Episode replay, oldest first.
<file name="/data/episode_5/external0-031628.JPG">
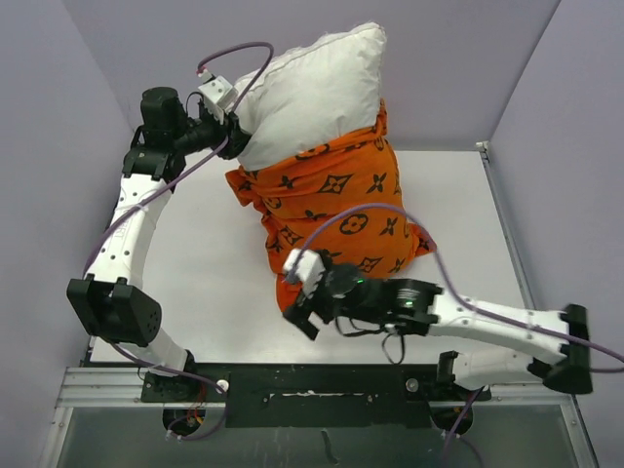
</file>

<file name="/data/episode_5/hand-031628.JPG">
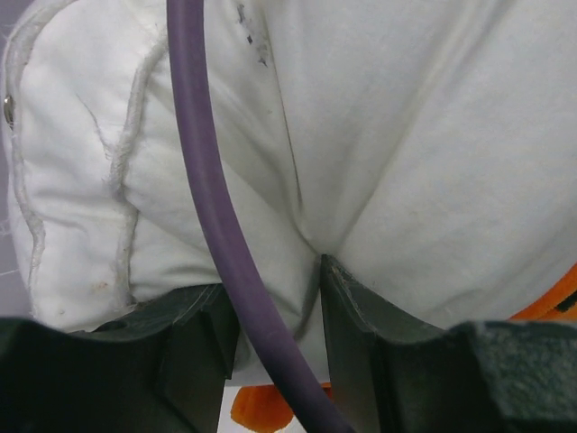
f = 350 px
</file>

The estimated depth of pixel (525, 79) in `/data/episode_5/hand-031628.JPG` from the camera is 5.4 inches.
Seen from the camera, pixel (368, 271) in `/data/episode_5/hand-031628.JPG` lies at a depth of 5.7 inches.
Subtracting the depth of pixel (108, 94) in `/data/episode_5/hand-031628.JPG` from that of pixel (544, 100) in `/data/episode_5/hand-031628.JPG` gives 1.4 inches.
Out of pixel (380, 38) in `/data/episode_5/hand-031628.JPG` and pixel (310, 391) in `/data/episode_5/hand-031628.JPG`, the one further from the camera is pixel (380, 38) in `/data/episode_5/hand-031628.JPG`.
